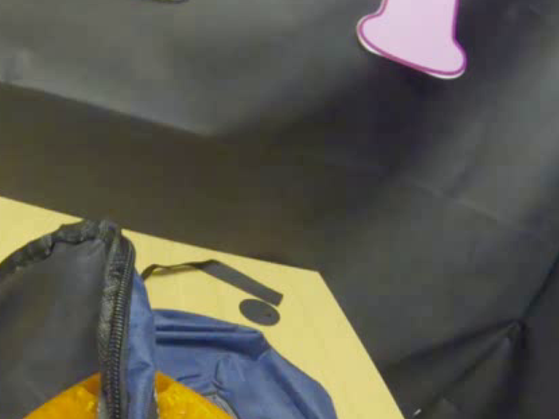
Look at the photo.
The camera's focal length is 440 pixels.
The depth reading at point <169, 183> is 57.9 cm.
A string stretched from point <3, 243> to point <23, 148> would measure 16.0 cm.
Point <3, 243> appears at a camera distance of 44.8 cm.
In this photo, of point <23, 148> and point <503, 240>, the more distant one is point <503, 240>.
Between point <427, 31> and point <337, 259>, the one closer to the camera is point <427, 31>.
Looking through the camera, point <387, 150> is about 60.6 cm away.
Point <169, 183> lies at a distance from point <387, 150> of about 30.7 cm.
